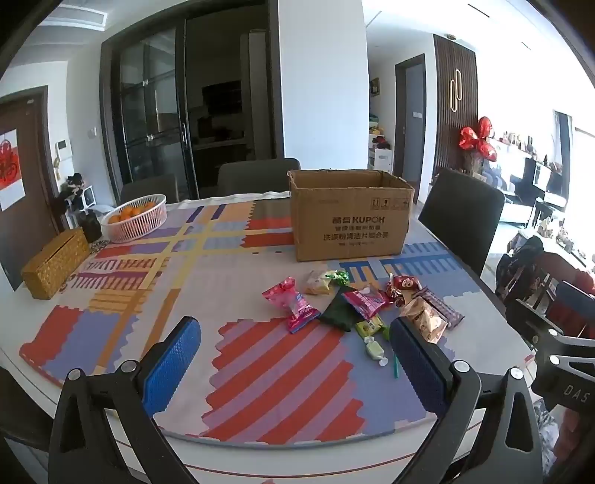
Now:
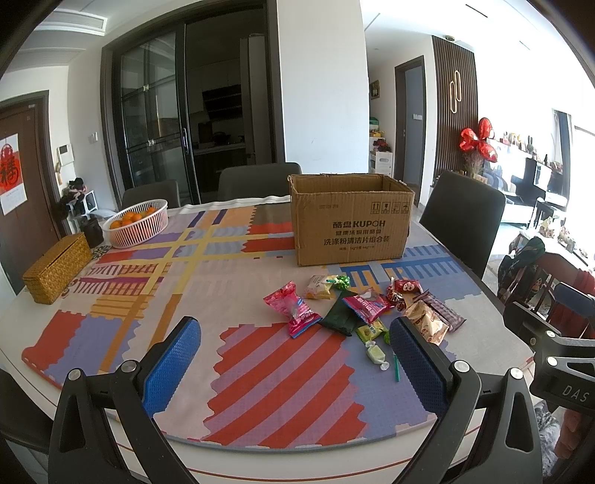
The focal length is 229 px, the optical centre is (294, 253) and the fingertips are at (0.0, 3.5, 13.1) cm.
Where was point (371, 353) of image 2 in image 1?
[370, 349]
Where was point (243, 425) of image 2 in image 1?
[241, 421]
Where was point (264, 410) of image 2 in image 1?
[263, 406]
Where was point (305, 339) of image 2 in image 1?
[304, 334]
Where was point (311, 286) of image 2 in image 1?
[310, 281]
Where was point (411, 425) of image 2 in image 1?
[410, 421]
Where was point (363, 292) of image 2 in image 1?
[362, 288]
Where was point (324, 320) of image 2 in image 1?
[323, 316]
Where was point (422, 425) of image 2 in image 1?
[421, 422]
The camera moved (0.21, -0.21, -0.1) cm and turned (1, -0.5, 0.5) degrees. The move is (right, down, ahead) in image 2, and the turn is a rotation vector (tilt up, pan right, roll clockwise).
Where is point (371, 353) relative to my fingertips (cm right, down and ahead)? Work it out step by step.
Same point in image 1: (370, 349)
Lens distortion: too large to triangulate
Depth by eye: about 26.2 cm
Right of the camera: about 9.9 cm
Down from the camera: about 12.9 cm
From the fingertips = (right, down, depth) - fingertips = (9.9, 12.9, 26.2) - (0.0, 3.5, 13.1) = (9.9, 9.4, 13.1) cm
Between the fingers? no
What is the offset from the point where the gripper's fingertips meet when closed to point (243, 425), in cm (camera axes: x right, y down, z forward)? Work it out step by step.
Same point in image 1: (241, 421)
Lens distortion: too large to triangulate
Depth by eye: about 19.5 cm
Right of the camera: about -5.7 cm
Down from the camera: about 19.0 cm
From the fingertips = (right, down, depth) - fingertips = (-5.7, 19.0, 19.5) - (0.0, 3.5, 13.1) = (-5.7, 15.5, 6.4) cm
Between the fingers? no
